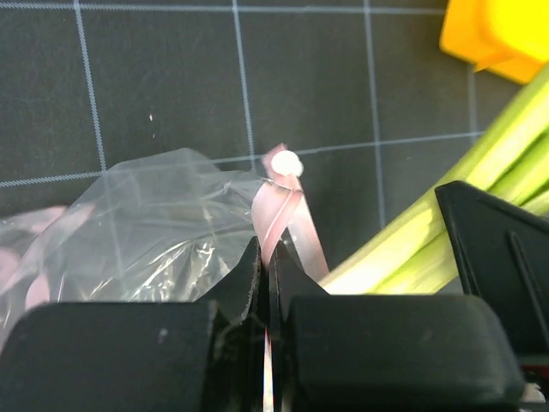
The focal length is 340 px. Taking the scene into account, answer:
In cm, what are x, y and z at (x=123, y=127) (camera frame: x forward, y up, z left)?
(22.9, 5.5, 10.4)

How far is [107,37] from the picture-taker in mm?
221

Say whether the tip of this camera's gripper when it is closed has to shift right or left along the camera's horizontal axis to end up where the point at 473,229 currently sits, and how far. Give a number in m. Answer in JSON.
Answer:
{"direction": "right", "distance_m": 0.086}

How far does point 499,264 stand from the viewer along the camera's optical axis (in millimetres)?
130

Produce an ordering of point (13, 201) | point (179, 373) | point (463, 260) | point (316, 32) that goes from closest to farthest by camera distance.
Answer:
point (179, 373), point (463, 260), point (13, 201), point (316, 32)

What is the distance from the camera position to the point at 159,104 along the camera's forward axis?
9.20 inches

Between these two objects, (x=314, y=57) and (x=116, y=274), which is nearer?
(x=116, y=274)

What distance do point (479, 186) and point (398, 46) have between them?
7.11 inches

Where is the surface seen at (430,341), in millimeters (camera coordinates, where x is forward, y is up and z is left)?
(32, -13, -15)

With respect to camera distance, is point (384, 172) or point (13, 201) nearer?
point (13, 201)

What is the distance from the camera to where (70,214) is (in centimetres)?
22.2

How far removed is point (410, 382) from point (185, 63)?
0.250m

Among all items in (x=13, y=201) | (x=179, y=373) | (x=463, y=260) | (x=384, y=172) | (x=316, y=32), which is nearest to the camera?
(x=179, y=373)

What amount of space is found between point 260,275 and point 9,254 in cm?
19.1

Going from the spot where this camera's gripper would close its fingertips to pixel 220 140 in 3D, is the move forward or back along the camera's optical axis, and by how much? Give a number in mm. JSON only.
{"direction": "forward", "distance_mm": 99}

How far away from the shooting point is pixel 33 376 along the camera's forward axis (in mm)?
30

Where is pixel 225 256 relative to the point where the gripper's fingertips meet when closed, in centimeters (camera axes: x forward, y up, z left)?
(8.4, -1.5, 3.1)

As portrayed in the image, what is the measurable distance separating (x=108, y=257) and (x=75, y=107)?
0.102 metres

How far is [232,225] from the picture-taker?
233mm

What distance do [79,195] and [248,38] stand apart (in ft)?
0.535

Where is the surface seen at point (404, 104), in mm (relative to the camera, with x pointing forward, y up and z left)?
(288, 89, -111)

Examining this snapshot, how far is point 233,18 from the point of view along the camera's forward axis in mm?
243

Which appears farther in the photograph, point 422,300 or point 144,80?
point 144,80

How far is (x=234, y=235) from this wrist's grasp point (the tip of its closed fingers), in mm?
87

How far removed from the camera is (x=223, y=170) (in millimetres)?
250

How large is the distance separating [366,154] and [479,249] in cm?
15.9

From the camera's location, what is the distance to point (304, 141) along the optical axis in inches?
10.46
